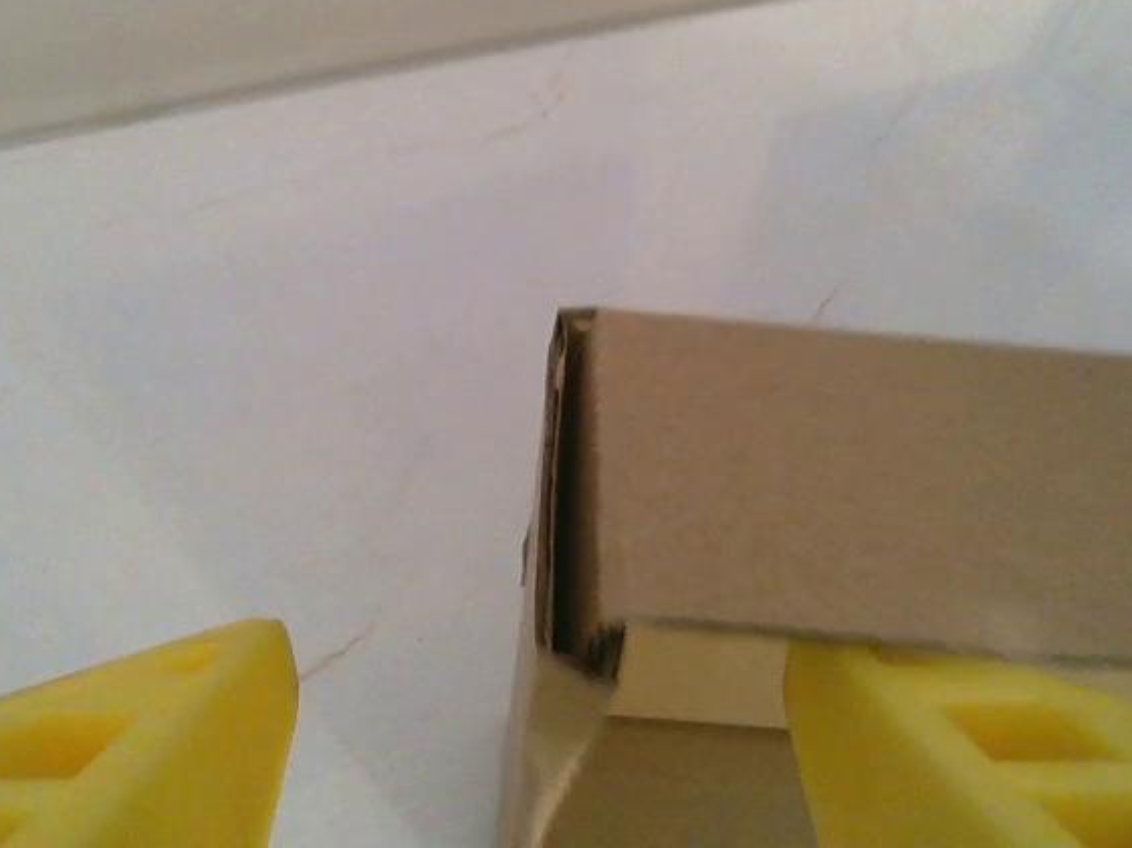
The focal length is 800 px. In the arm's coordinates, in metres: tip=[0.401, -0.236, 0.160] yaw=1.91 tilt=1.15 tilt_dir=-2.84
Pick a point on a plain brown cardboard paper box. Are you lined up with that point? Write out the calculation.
Plain brown cardboard paper box: at (757, 485)
Spot straight below the gripper: (541, 657)
Gap right in the image ~ 0.024 m
Gap up in the image ~ 0.014 m
Image right, in the arm's axes = (cos(yaw), sin(yaw)) = (cos(1.91), sin(1.91)) = (-0.333, 0.943)
Image up, in the arm's axes = (-sin(yaw), cos(yaw)) = (-0.943, -0.333)
Move = gap right * image right + gap up * image up = 0.024 * (-0.333, 0.943) + 0.014 * (-0.943, -0.333) = (-0.021, 0.018) m
New position = tip + move = (0.401, -0.236) + (-0.021, 0.018) = (0.380, -0.218) m
Length of the move = sqrt((-0.021)**2 + 0.018**2) = 0.028 m
Lined up (within 0.02 m)? 0.028 >= 0.02, so no
